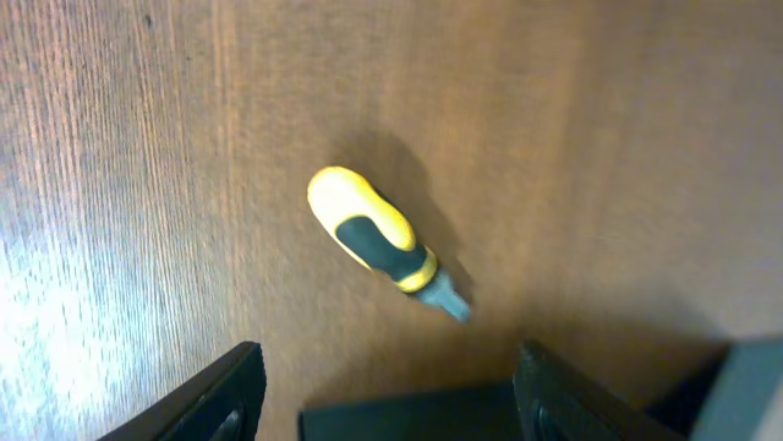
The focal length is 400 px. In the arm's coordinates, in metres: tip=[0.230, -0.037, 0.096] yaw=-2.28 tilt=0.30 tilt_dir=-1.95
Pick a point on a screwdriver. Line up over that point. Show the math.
Screwdriver: pixel (362, 221)
Going straight down, the gripper lands at: (338, 237)
Gap right in the image ≈ 0.010 m
Gap up in the image ≈ 0.007 m
Image right, in the arm's axes = (cos(yaw), sin(yaw)) = (cos(-2.28), sin(-2.28)) = (-0.651, -0.759)
Image up, in the arm's axes = (-sin(yaw), cos(yaw)) = (0.759, -0.651)
Move = gap right × image right + gap up × image up = 0.010 × (-0.651, -0.759) + 0.007 × (0.759, -0.651) = (-0.001, -0.012) m
New position = tip + move = (0.230, -0.037) + (-0.001, -0.012) = (0.229, -0.049) m
Distance to move = √((-0.001)² + (-0.012)²) = 0.012 m
Lined up already (within 0.02 m)? 0.012 < 0.02, so yes
